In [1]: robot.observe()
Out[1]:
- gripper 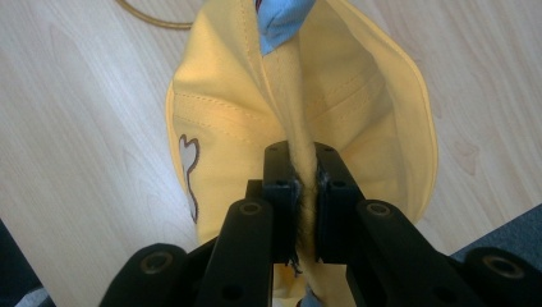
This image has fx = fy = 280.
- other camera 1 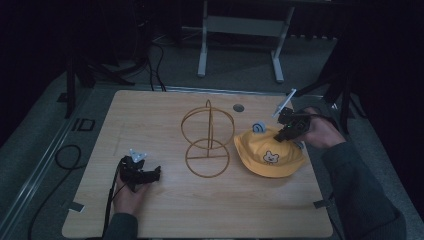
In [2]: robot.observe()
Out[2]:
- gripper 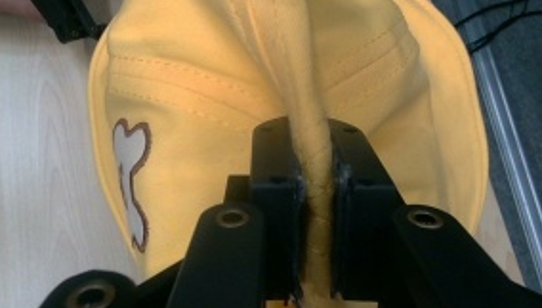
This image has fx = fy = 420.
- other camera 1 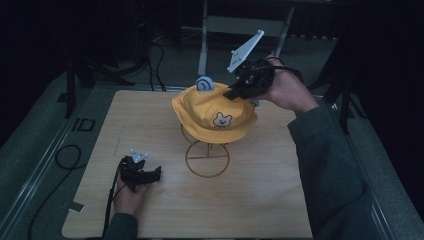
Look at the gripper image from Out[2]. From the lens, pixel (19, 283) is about 37 centimetres away.
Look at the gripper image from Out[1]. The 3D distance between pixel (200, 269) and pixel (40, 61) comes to 29 centimetres.
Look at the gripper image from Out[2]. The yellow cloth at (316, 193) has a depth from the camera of 9 centimetres.
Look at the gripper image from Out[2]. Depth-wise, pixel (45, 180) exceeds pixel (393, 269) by 31 centimetres.
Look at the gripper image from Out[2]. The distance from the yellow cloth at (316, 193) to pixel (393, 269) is 2 centimetres.
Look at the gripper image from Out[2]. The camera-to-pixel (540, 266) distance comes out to 121 centimetres.
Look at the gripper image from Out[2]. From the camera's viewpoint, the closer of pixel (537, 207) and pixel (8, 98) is pixel (8, 98).
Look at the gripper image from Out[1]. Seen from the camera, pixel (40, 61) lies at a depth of 25 centimetres.
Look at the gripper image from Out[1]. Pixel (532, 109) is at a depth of 28 centimetres.
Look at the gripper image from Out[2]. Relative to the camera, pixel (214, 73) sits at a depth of 13 centimetres.
